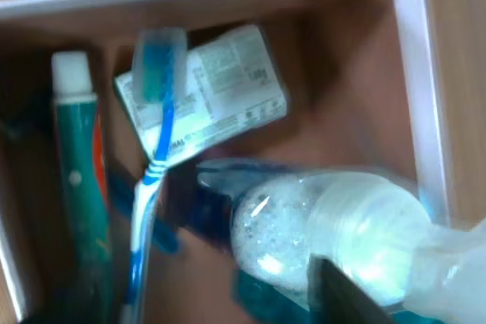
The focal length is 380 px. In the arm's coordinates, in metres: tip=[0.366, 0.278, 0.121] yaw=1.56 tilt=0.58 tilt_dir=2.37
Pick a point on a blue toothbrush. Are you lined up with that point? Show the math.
Blue toothbrush: at (159, 65)
Spot straight below the gripper: (110, 205)
Offset right in the image ~ 0.027 m
Offset up in the image ~ 0.074 m
Image right, in the arm's axes = (cos(yaw), sin(yaw)) = (cos(1.56), sin(1.56)) = (0.011, 1.000)
Image up, in the arm's axes = (-sin(yaw), cos(yaw)) = (-1.000, 0.011)
Move = offset right * image right + offset up * image up = 0.027 * (0.011, 1.000) + 0.074 * (-1.000, 0.011) = (-0.074, 0.028) m
Goal = tip + move = (0.366, 0.278) + (-0.074, 0.028) = (0.292, 0.306) m
Length of the move = sqrt((-0.074)**2 + 0.028**2) = 0.079 m
Lined up (within 0.02 m)? 0.079 >= 0.02, so no
